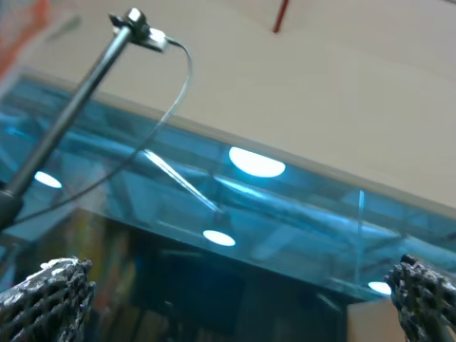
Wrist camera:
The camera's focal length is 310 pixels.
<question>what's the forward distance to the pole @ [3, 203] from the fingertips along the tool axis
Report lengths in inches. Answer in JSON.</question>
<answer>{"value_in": 7.8}</answer>
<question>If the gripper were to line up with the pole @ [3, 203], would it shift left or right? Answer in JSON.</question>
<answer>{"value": "left"}</answer>
